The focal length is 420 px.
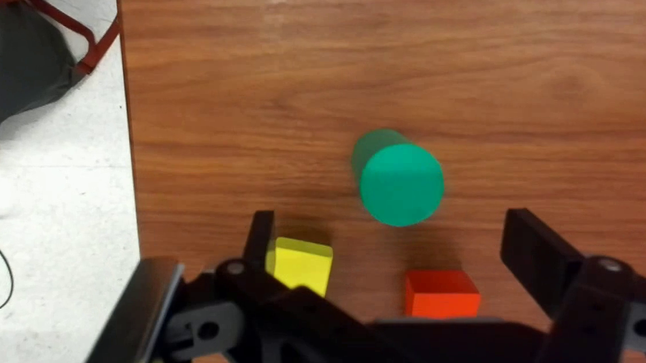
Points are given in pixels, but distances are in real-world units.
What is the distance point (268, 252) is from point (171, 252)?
0.380 ft

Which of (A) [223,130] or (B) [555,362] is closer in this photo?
(B) [555,362]

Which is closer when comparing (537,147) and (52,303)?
(537,147)

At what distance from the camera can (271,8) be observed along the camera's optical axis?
0.20 m

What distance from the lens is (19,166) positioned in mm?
1035

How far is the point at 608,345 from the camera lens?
0.264ft

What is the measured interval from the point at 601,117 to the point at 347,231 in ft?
0.43

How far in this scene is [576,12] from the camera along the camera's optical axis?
0.19 m

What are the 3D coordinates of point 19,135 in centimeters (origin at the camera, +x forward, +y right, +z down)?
(101.9, -73.6, -11.1)

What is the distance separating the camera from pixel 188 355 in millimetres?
113

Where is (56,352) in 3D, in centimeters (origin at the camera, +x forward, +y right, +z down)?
(113.5, -71.6, 46.1)

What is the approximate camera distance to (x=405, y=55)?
0.20 metres

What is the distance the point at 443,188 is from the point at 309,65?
90mm

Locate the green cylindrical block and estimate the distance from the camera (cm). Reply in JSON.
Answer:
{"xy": [402, 186], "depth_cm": 15.3}

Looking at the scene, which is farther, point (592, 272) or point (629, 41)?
point (629, 41)

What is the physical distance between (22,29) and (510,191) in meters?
0.98

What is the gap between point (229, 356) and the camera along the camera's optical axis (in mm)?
113

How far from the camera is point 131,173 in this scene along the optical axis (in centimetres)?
102.8
